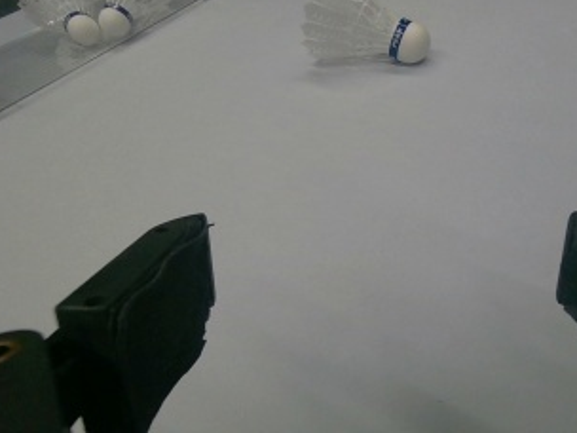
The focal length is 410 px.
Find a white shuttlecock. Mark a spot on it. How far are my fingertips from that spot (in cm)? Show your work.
Where the fingertips would meet: pixel (383, 229), depth ≈ 11.2 cm
White shuttlecock: pixel (352, 29), depth ≈ 27.2 cm
Ahead = object depth - fingertip depth = 27.2 - 11.2 = 16.0 cm
Right of the fingertips ≈ -0.8 cm
Down from the fingertips ≈ -12.2 cm
Distance = sqrt(ahead^2 + right^2 + down^2) = sqrt(16.0^2 + (-0.8)^2 + (-12.2)^2) = 20.1 cm
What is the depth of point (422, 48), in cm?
27.2
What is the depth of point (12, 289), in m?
0.191
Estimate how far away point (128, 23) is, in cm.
38.0
